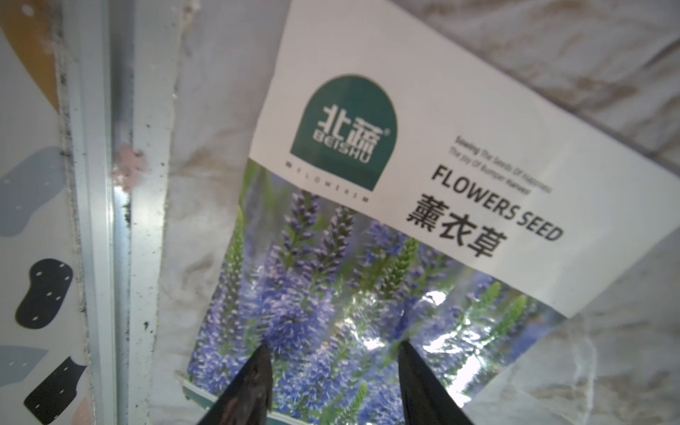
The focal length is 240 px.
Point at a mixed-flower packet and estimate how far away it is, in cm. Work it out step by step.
Pixel: (442, 213)
Endpoints: (243, 183), (605, 286)
Size in pixels = sqrt((605 - 243)^2 + (286 - 183)^2) = 376 px
Real size ≈ 11.5 cm
Distance from the camera = focal length * real size / size in pixels = 240 * 11.5 / 376 = 7.3 cm
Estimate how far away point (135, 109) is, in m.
0.078
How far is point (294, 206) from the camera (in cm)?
7.3
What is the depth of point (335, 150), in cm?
6.5
